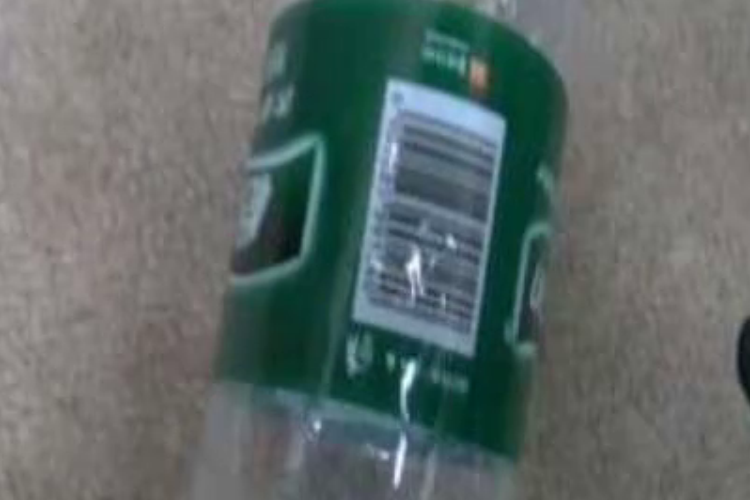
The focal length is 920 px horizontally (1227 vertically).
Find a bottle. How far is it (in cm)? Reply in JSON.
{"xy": [382, 307], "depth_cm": 14.7}
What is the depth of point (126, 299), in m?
0.210
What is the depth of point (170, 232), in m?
0.213
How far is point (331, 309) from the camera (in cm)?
14.8
